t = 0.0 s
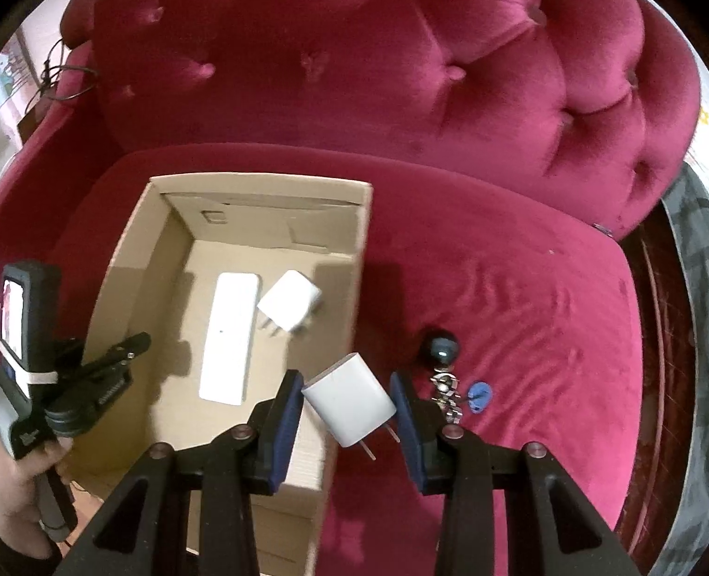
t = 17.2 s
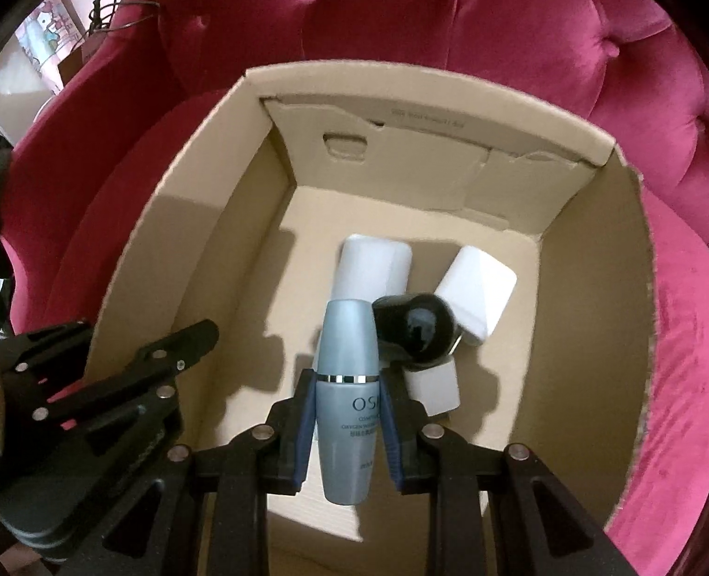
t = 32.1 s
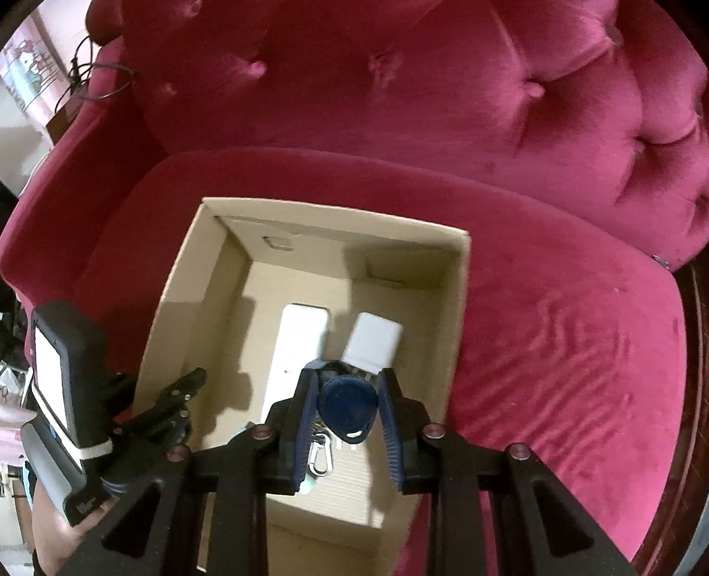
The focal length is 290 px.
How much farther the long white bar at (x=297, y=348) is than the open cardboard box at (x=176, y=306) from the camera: 6.2 cm.
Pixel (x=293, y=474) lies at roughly 6.1 cm from the camera.
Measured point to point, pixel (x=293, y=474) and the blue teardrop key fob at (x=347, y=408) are 5.1 cm apart.
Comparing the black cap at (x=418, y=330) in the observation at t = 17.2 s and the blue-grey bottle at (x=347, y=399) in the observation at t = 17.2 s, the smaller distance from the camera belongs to the blue-grey bottle.
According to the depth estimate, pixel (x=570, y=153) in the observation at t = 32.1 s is 25.7 cm from the camera.
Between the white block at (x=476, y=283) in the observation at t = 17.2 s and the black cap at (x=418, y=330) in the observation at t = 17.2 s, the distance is 5.5 cm.
